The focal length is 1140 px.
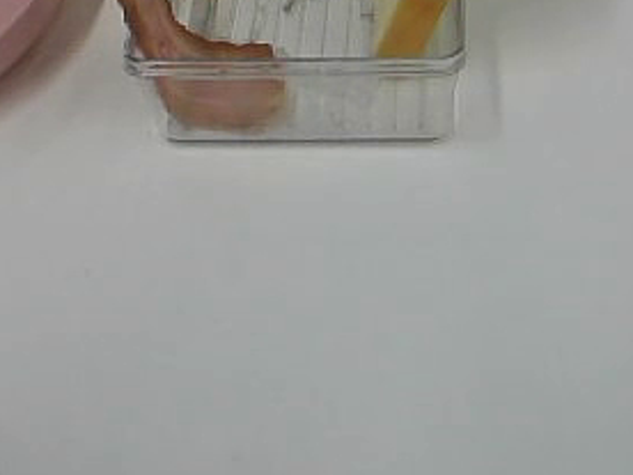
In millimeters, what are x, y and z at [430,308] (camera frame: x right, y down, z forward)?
(42, 26, 419)

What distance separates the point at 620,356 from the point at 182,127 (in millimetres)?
199

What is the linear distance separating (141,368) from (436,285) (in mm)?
112

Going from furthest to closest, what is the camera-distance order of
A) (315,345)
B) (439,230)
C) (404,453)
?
(439,230), (315,345), (404,453)

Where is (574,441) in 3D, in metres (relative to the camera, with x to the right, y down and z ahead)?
(0.086, 0.068, 0.382)

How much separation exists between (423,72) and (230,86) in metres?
0.08

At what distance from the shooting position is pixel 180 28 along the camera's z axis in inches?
18.01

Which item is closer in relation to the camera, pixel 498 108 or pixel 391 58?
pixel 391 58

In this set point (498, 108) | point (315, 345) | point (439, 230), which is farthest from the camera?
point (498, 108)

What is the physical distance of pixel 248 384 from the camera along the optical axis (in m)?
0.41

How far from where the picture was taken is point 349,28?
51.8cm

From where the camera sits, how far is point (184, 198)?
18.20 inches

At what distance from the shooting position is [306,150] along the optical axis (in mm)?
474

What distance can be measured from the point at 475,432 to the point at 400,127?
0.14 m

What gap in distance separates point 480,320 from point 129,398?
128 mm

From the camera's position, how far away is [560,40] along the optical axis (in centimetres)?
50.4

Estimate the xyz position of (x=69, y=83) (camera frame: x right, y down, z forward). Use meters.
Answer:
(-0.110, -0.068, 0.509)

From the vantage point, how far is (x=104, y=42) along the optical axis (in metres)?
0.53

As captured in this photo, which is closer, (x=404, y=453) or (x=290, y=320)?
(x=404, y=453)

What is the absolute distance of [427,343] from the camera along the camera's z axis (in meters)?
0.41

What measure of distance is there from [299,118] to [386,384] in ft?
0.40

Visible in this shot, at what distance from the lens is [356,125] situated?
1.527ft

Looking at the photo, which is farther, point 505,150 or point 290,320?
point 505,150
